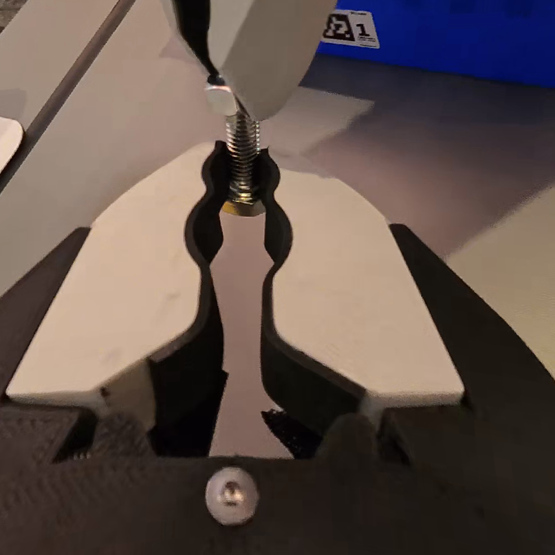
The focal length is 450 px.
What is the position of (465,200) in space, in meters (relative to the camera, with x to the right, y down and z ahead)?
(0.092, -0.041, 0.229)

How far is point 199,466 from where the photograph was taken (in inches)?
2.29

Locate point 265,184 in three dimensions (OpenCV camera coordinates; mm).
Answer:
(-4, -27, 123)

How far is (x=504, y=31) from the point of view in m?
0.202

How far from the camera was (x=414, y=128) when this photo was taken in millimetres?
250

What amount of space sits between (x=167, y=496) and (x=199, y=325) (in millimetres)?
26

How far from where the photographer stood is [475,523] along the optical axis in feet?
0.184

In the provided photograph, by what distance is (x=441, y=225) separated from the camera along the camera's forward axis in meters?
0.229

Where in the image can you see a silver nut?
(221, 98)

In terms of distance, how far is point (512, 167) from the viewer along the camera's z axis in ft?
0.743

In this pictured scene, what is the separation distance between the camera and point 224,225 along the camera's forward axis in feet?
0.877

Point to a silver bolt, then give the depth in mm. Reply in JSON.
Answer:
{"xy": [237, 147], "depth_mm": 117}

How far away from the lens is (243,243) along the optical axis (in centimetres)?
26.0
